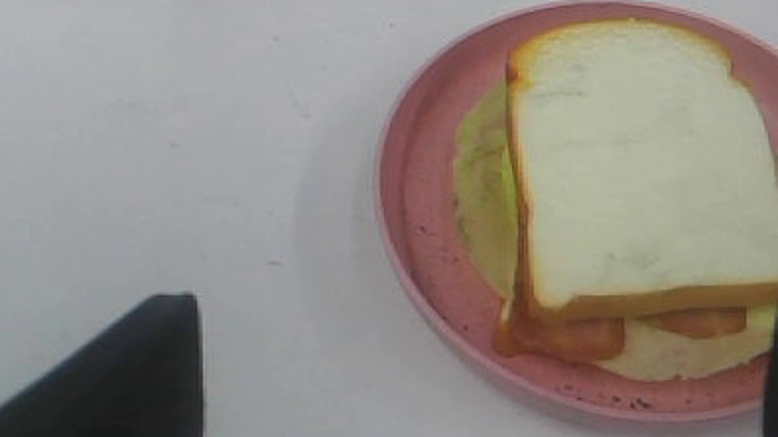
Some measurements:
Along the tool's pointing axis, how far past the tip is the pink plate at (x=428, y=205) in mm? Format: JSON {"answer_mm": 277}
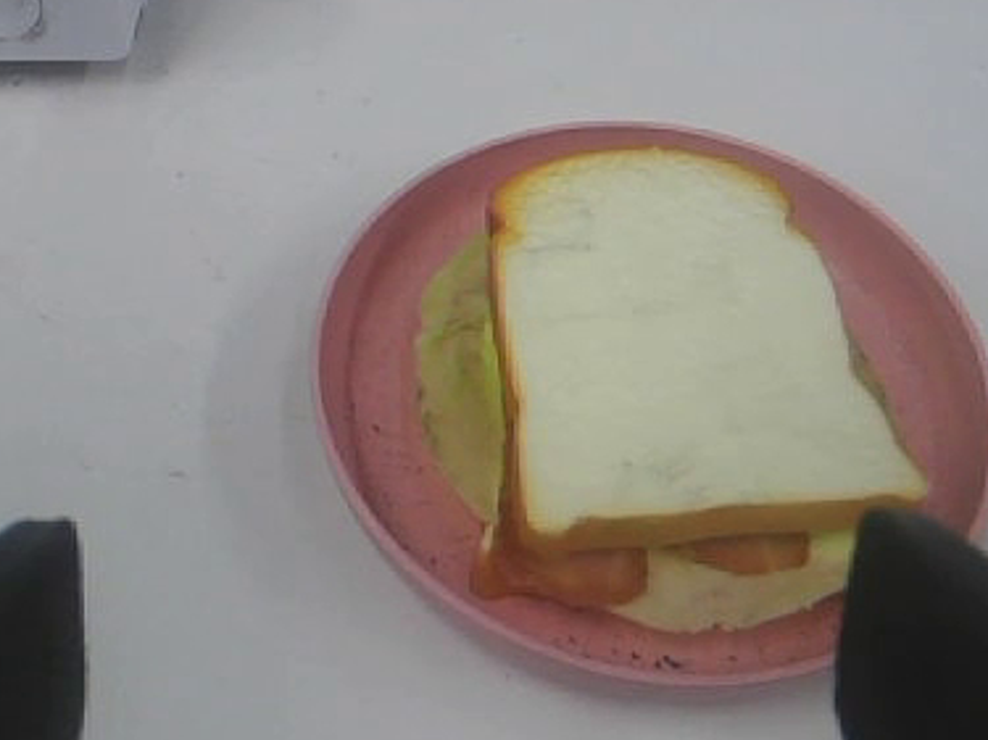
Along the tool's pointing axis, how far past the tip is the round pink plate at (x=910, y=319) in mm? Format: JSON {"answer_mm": 299}
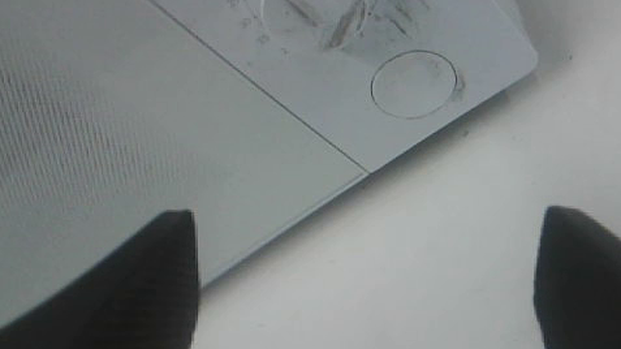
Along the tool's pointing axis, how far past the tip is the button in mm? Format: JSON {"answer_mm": 147}
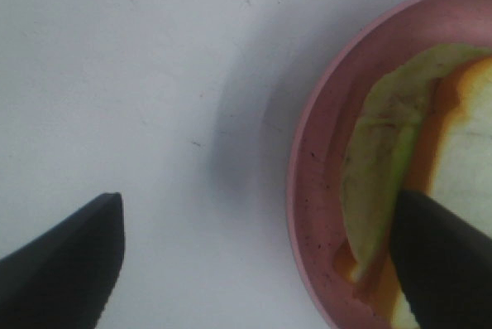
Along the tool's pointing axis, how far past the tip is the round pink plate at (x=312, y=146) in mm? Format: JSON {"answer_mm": 99}
